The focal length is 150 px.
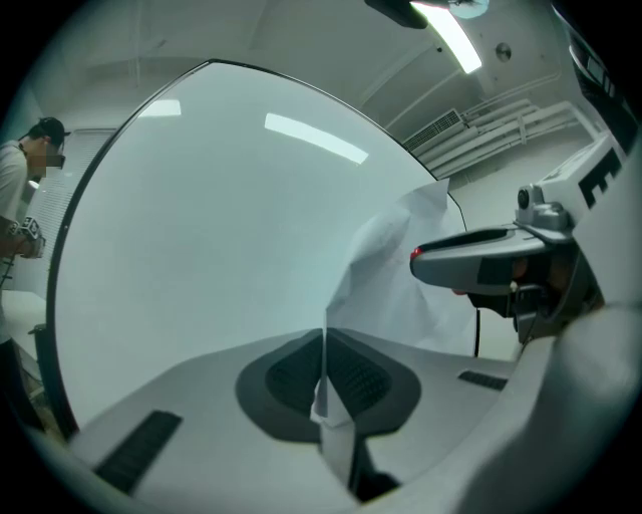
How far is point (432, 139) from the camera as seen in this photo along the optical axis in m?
1.22

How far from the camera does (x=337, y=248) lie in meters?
0.18

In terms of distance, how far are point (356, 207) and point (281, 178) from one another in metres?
0.11

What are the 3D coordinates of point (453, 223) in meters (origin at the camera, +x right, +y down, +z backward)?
(0.541, -0.134, -0.498)

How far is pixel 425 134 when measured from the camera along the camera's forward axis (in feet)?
4.06

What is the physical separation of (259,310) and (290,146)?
0.21 m

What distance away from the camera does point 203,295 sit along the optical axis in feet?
0.35

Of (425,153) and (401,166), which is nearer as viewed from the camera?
(401,166)

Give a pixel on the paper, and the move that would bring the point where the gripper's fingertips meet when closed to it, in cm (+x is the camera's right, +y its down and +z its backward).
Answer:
(387, 290), offset (8.0, -0.7, -8.0)

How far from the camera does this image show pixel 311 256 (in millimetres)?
164

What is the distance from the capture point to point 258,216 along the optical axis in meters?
0.14

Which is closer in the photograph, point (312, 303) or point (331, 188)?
point (312, 303)

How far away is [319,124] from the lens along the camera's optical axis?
229 millimetres

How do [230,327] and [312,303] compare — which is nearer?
[230,327]

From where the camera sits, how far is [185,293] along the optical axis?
0.326 feet

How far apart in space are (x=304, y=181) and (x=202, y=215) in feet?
0.41

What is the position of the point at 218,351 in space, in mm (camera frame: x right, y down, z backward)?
(-89, 82, -102)

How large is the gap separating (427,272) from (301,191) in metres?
0.16
